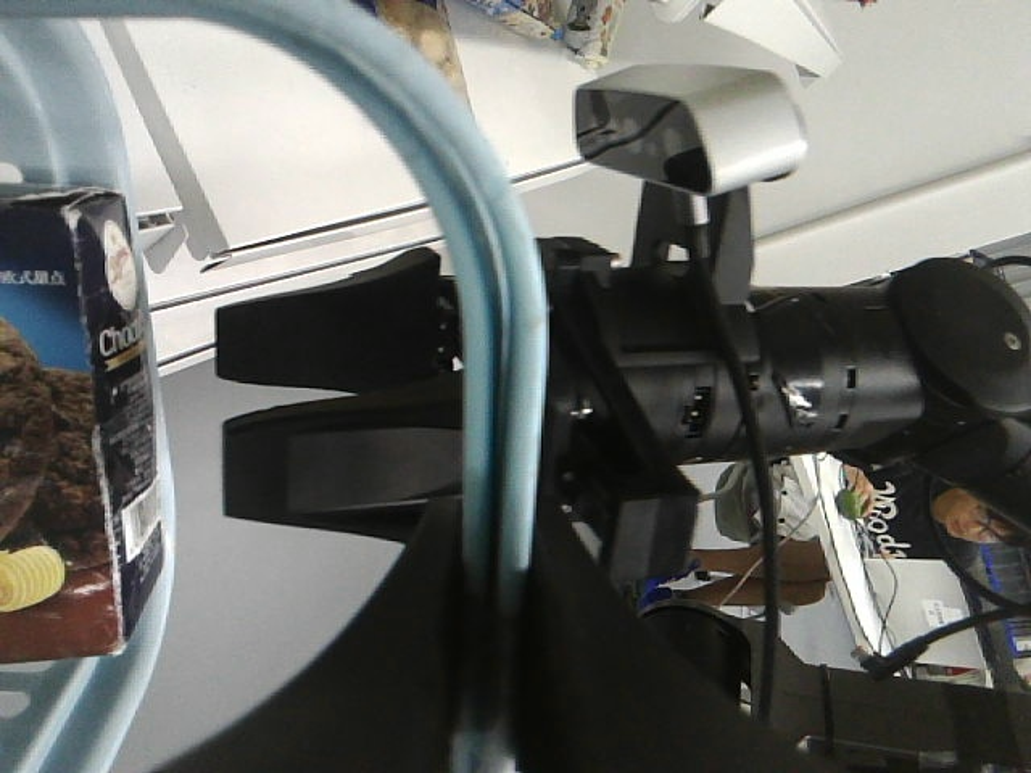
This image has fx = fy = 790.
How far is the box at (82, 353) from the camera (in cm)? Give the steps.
Real size ≈ 12.4 cm
Opposite edges: (82, 189), (82, 654)
Size in pixels = 654 - 189 = 465 px
Depth = focal length × real size / size in pixels = 790 × 12.4 / 465 = 21.1 cm
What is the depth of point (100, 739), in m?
0.219
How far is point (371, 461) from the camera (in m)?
0.189
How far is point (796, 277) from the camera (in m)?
1.181
